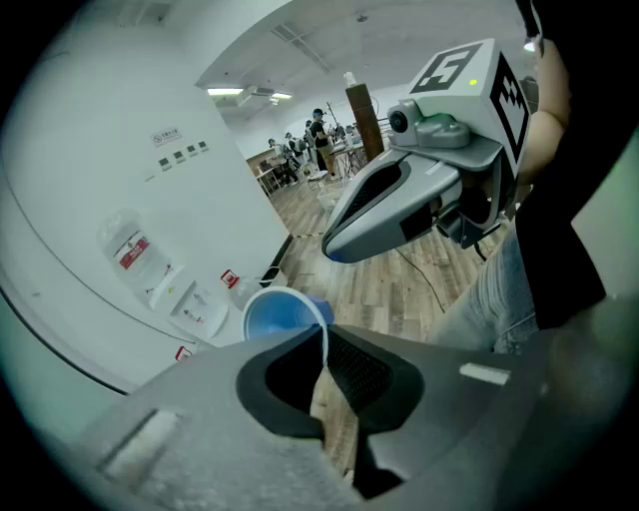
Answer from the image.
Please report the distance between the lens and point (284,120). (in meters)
4.241 m.
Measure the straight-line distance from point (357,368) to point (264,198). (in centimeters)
188.8 cm.
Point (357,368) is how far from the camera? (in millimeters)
72 mm.
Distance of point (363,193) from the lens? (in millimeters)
118 mm.
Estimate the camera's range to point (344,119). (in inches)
126.9 in.
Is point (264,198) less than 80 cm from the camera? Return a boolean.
False
